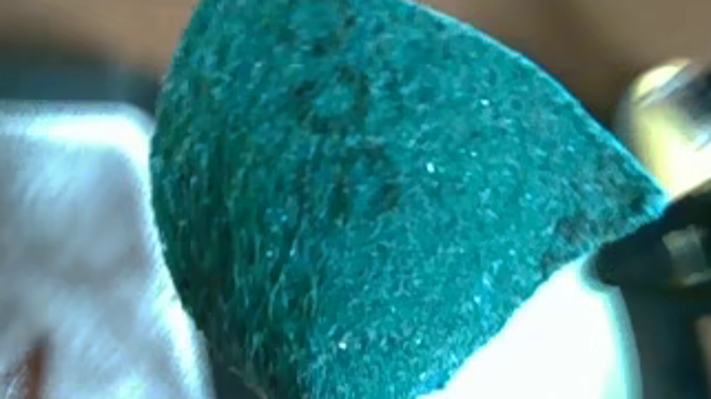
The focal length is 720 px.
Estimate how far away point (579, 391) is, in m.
0.396
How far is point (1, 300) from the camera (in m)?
0.225
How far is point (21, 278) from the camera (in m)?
0.231
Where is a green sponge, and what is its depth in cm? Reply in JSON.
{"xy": [388, 176], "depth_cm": 8.4}
